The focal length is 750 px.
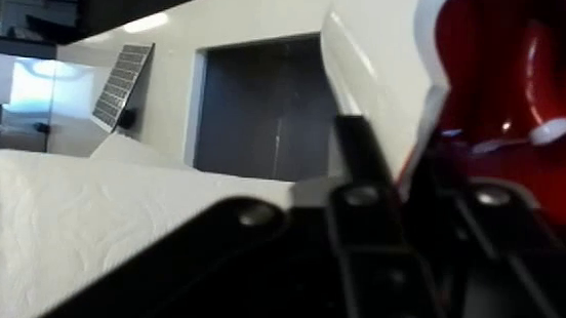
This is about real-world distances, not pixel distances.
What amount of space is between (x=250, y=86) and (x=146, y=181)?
2.461 feet

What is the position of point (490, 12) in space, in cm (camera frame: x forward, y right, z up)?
(19.8, 5.4, 3.9)

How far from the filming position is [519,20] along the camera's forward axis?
0.642 ft

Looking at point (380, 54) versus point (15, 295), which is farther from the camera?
point (15, 295)

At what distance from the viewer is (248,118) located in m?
1.070

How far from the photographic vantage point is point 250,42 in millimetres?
1010

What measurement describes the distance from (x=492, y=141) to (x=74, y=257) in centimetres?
16.1

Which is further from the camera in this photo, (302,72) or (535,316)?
(302,72)

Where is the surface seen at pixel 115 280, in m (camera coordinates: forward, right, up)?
(0.105, -0.023, -0.017)

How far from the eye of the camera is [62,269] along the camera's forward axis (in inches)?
10.93

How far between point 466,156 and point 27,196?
0.566ft

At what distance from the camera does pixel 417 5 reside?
17.0 centimetres

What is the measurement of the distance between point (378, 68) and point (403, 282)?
7.6cm

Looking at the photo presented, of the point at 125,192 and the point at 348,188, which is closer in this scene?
the point at 348,188

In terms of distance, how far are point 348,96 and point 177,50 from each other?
120.1cm

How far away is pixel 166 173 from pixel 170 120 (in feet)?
3.397

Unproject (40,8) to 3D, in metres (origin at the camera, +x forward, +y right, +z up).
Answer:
(5.618, -1.868, 1.154)

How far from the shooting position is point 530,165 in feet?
0.638

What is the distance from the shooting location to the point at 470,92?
204 mm

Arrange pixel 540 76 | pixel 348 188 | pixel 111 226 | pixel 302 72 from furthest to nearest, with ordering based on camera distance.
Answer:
pixel 302 72
pixel 111 226
pixel 540 76
pixel 348 188

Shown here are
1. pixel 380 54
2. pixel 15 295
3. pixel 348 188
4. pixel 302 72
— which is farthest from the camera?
pixel 302 72

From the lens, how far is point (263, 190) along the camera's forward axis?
340mm

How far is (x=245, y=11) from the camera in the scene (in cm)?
103.1
